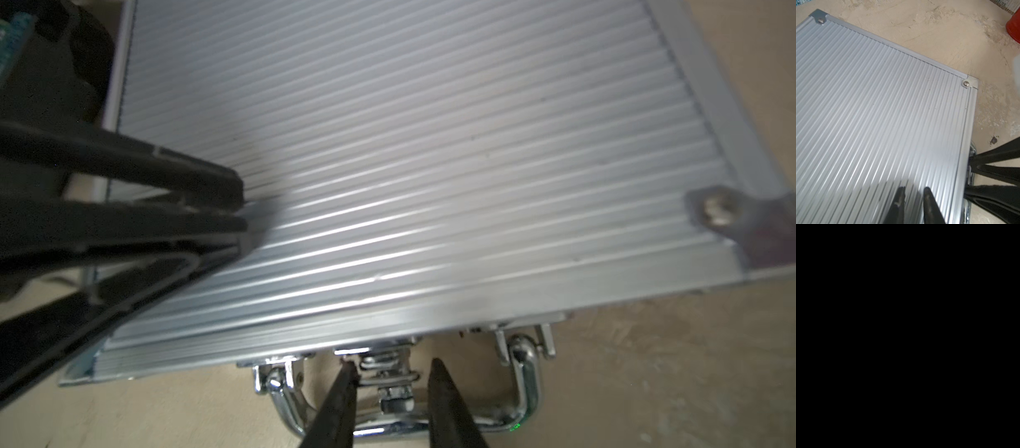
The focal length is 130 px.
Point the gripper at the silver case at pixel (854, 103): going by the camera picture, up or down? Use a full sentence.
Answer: Seen from the hand camera, aiming at the silver case at pixel (854, 103) calls for a shift up.
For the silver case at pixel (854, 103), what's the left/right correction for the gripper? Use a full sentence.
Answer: The lateral offset of the silver case at pixel (854, 103) from the gripper fingertips is 5.7 cm to the left.
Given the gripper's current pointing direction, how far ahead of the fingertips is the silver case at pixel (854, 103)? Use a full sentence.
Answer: Along where the gripper points, the separation between its tips and the silver case at pixel (854, 103) is 5.4 cm.
